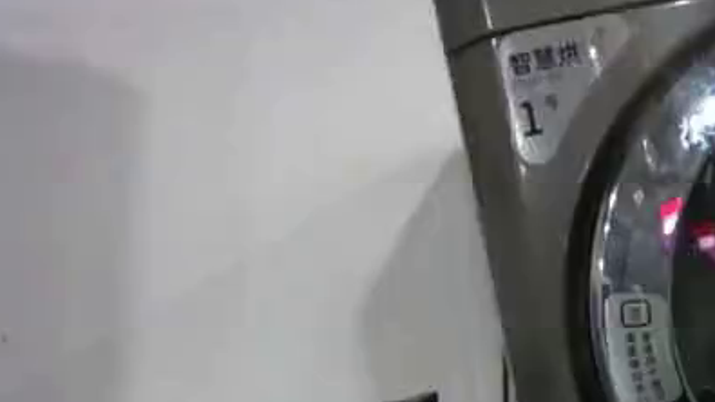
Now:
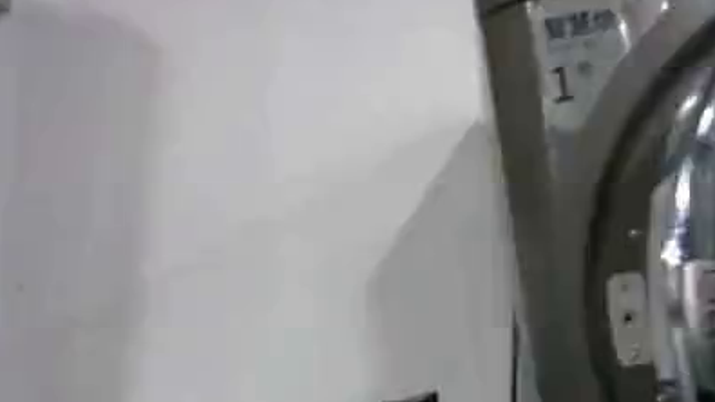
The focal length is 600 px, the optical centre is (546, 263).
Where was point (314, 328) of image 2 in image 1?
[303, 363]
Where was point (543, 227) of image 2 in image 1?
[520, 259]
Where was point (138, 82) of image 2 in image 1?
[117, 127]
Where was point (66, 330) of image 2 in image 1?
[52, 379]
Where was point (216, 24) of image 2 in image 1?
[193, 66]
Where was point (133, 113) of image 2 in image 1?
[113, 158]
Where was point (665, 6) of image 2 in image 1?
[626, 38]
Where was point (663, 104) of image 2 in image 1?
[632, 131]
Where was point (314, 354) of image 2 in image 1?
[304, 389]
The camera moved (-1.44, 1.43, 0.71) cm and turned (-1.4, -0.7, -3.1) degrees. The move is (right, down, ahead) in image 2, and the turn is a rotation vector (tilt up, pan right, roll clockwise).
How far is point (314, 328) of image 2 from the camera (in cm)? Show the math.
Same point in image 1: (303, 363)
Lens distortion: small
Without the rotation = (303, 363) rotated by (1.4, 0.7, 3.1) degrees = (308, 335)
Parallax in y = 335 − 328 = 7 px, too small to triangulate
Depth ≈ 104.9 cm
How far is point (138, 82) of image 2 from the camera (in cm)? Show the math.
Same point in image 1: (117, 127)
Lens distortion: small
Without the rotation = (117, 127) rotated by (1.4, 0.7, 3.1) degrees = (134, 90)
Parallax in y = 90 − 82 = 8 px, too small to triangulate
Depth ≈ 111.7 cm
